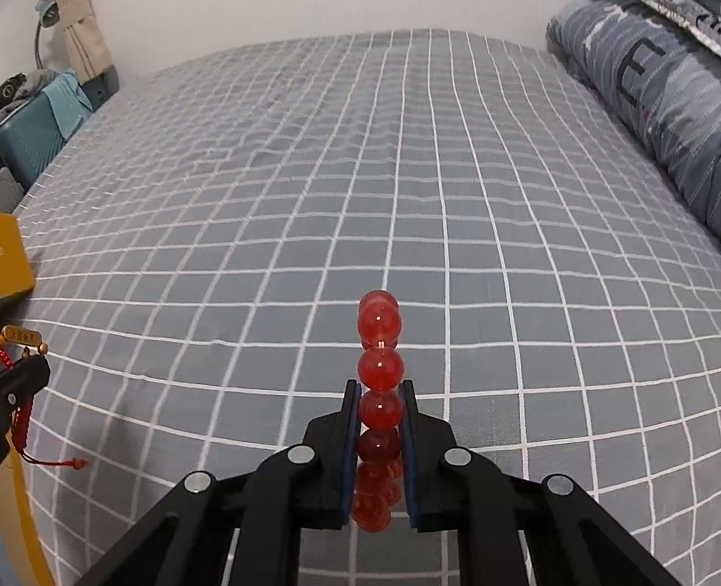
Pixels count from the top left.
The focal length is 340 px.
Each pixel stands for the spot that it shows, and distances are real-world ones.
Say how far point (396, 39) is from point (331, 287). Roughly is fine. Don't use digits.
seven hundred sixty-nine millimetres
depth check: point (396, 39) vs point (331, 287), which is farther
point (396, 39)
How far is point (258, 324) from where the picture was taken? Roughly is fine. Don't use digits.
two hundred forty-three millimetres
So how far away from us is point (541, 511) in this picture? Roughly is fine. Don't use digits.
fifty-two millimetres
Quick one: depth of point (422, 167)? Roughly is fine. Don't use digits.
three hundred seventy-eight millimetres
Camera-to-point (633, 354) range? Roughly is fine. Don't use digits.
one hundred ninety-five millimetres
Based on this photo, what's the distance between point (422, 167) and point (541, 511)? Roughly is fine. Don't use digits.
three hundred eighty-three millimetres
